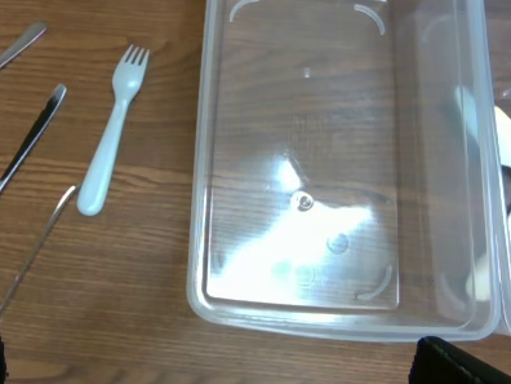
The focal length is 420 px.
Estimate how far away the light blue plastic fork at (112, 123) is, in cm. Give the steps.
True size ≈ 15.9 cm
Opposite edges: (84, 215), (137, 47)
Size in pixels = √((137 - 84)² + (215 - 47)²) = 176 px
Depth = focal length · true size / size in pixels = 420 · 15.9 / 176 = 37.9 cm
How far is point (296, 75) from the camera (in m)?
0.382
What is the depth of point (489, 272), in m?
0.249
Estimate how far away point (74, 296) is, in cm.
33.0
